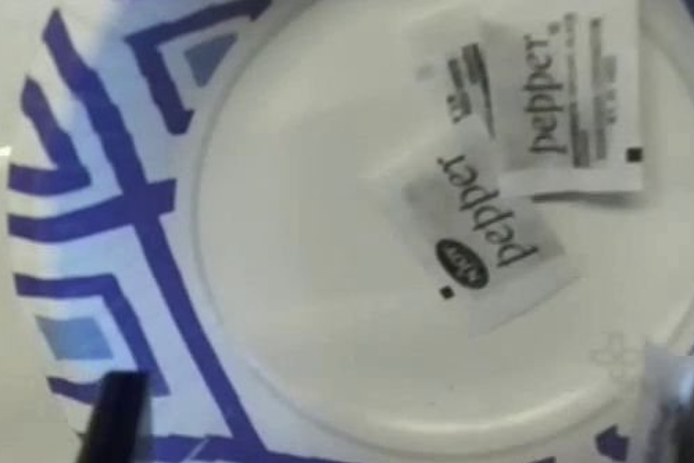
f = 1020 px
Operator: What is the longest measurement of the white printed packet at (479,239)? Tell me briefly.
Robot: About 3.8 cm, I think.
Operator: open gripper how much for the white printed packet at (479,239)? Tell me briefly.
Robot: Best guess: 2.2 cm.
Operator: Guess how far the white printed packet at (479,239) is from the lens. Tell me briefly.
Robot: Roughly 19.5 cm from the viewpoint.
